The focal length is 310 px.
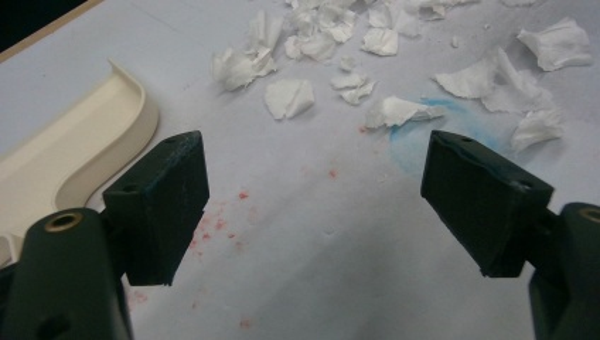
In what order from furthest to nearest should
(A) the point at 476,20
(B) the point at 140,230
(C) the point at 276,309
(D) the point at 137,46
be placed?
(D) the point at 137,46 > (A) the point at 476,20 > (C) the point at 276,309 > (B) the point at 140,230

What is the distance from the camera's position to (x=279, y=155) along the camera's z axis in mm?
163

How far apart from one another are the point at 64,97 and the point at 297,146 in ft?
0.71

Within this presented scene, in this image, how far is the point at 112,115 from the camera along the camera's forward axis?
214 mm

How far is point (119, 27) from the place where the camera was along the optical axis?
29.6 centimetres

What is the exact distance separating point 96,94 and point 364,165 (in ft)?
0.69

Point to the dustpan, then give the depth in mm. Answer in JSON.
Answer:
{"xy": [77, 142], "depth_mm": 208}

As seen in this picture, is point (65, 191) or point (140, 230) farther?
point (65, 191)

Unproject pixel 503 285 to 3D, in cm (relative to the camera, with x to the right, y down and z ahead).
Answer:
(7.1, 4.0, 10.7)

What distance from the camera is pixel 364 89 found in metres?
0.17

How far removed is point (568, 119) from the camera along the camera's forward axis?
0.443 feet

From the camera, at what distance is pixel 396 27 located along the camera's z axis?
0.19m

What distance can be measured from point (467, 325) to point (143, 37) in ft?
1.02

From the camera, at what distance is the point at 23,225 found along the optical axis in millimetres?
177

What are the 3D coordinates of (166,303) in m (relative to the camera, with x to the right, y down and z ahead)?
(-0.058, 0.058, 0.132)

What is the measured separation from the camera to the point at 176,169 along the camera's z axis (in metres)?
0.09

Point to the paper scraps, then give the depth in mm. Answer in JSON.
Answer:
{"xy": [381, 41], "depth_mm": 190}

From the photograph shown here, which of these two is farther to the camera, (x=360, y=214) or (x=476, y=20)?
(x=476, y=20)
